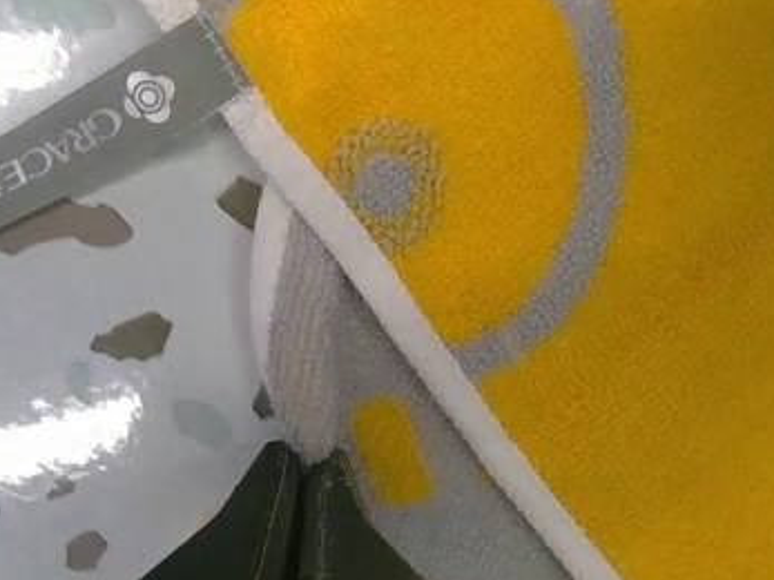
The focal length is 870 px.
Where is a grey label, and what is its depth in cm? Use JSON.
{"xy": [128, 114], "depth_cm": 13.6}
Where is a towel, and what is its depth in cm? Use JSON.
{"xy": [654, 282], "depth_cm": 14.2}
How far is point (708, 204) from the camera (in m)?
0.140
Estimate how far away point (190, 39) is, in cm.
13.1
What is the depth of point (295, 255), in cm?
13.7
